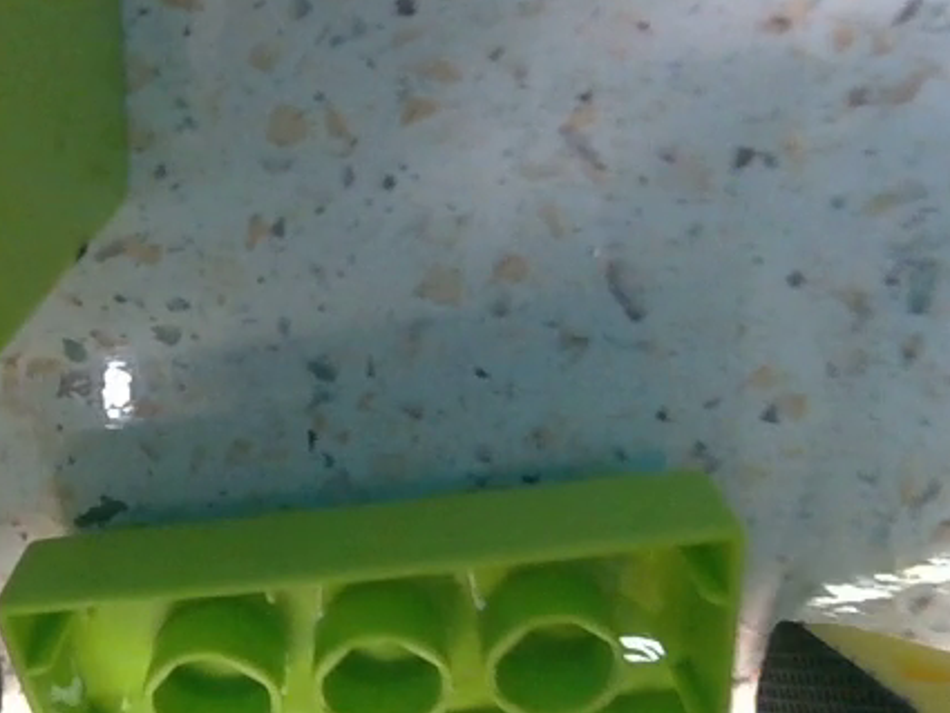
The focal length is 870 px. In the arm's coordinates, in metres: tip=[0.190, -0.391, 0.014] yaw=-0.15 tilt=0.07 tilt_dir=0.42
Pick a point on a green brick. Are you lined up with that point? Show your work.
Green brick: at (387, 660)
Spot straight below the gripper: (376, 664)
Gap right in the picture ~ 0.001 m
Gap up in the picture ~ 0.007 m
Picture right, in the arm's axes = (cos(yaw), sin(yaw)) = (cos(-0.15), sin(-0.15)) = (0.989, -0.149)
Picture up, in the arm's axes = (-sin(yaw), cos(yaw)) = (0.149, 0.989)
Move = gap right * picture right + gap up * picture up = 0.001 * (0.989, -0.149) + 0.007 * (0.149, 0.989) = (0.002, 0.007) m
Target = tip + move = (0.190, -0.391) + (0.002, 0.007) = (0.192, -0.384) m
Length of the move = sqrt(0.002**2 + 0.007**2) = 0.007 m
Lined up (within 0.02 m)? 0.007 < 0.02, so yes
